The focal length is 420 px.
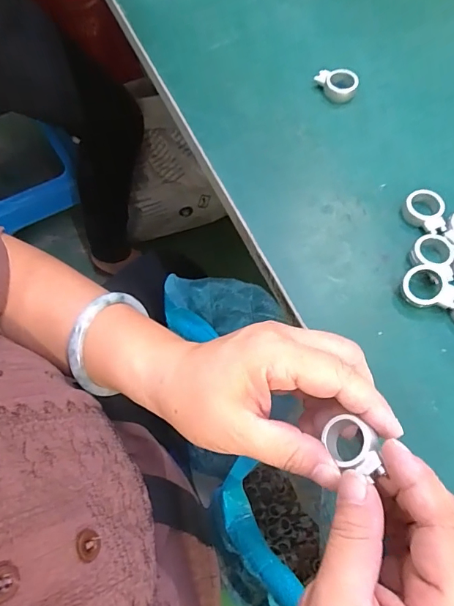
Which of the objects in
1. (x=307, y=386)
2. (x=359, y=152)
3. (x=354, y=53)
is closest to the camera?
(x=307, y=386)

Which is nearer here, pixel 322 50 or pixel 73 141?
pixel 322 50

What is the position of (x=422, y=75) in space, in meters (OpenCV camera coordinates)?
(0.162, -0.188, 0.371)

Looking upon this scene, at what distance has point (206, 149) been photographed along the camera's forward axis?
34.0 centimetres

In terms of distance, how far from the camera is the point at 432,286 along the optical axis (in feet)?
0.931

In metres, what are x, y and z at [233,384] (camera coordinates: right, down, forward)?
(0.003, 0.039, 0.200)

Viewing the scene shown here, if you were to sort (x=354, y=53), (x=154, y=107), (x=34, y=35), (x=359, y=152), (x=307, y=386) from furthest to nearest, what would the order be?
(x=154, y=107) > (x=34, y=35) > (x=354, y=53) > (x=359, y=152) > (x=307, y=386)

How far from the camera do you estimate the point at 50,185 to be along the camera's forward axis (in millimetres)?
995

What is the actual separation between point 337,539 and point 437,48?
407 mm

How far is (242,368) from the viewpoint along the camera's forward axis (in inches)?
7.84

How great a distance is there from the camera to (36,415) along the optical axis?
0.658 ft

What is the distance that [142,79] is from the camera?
0.937m

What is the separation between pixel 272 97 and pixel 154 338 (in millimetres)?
235

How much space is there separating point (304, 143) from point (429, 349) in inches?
7.16

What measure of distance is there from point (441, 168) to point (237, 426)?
260 millimetres

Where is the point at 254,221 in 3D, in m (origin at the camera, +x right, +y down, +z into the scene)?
(0.020, -0.059, 0.314)

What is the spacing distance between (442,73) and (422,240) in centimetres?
17.8

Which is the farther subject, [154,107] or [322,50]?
[154,107]

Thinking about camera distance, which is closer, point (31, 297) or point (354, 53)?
point (31, 297)

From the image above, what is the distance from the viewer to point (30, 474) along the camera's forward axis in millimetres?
177

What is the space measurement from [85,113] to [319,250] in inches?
24.82

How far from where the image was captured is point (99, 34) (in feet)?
2.597

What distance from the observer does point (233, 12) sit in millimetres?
401
